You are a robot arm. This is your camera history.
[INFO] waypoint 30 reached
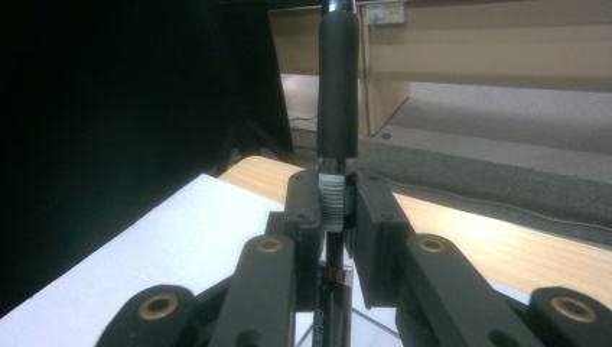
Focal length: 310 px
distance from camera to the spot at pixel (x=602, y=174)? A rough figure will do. The spot at pixel (x=602, y=174) sits about 1280 mm away.
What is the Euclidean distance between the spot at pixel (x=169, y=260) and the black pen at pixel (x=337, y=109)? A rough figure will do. That's roughly 327 mm.
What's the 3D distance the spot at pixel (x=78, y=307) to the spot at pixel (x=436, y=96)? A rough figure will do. roughly 2183 mm
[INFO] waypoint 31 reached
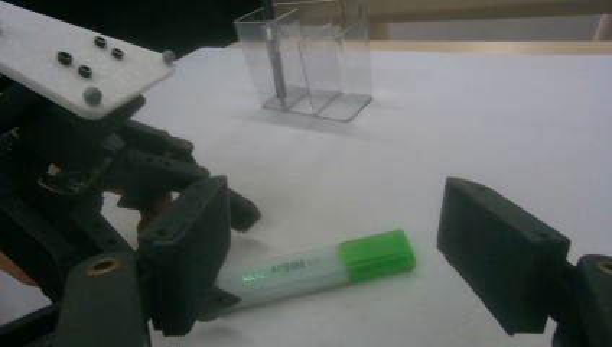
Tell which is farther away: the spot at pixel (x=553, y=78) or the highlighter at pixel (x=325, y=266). Looks like the spot at pixel (x=553, y=78).
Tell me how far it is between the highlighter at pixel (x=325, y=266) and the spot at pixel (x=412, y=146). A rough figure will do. I get 144 mm.
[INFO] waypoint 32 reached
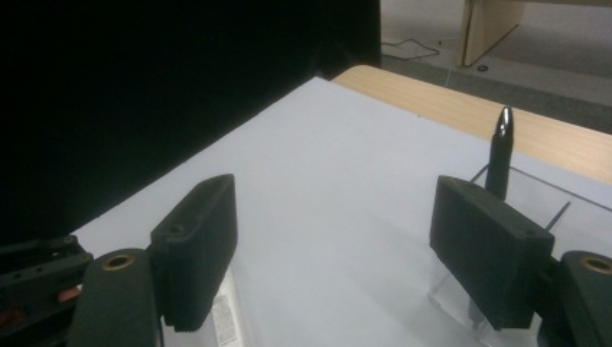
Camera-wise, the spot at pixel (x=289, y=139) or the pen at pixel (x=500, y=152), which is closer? The pen at pixel (x=500, y=152), by the look of it.
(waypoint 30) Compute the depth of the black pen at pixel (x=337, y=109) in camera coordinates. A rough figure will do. That's 94 mm.
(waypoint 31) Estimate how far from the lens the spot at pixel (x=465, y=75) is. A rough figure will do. The depth is 349 mm.
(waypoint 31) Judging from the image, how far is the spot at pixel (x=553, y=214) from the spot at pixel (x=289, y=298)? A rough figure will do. Best guess: 169 mm.
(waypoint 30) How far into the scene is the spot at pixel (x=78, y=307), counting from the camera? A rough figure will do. Maybe 320 mm.
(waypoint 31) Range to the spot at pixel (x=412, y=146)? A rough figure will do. 270 mm.
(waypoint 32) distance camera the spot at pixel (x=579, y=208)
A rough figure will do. It's 167 mm away.
